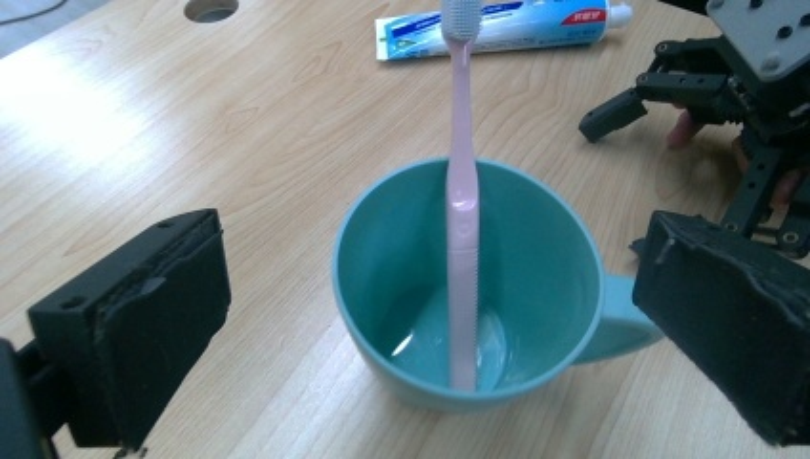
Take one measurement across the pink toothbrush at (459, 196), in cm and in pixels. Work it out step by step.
Actual size: about 1.2 cm
Edge pixels: (446, 196), (478, 196)
Size in pixels = 478 - 446 = 32 px
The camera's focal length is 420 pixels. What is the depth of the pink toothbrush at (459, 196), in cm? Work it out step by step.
Distance = focal length * actual size / size in pixels = 420 * 1.2 / 32 = 15.8 cm
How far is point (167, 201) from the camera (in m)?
0.263
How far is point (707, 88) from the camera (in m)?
0.235
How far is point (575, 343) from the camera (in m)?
0.124
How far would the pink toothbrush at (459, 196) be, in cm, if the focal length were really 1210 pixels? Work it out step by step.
Distance = focal length * actual size / size in pixels = 1210 * 1.2 / 32 = 45.4 cm
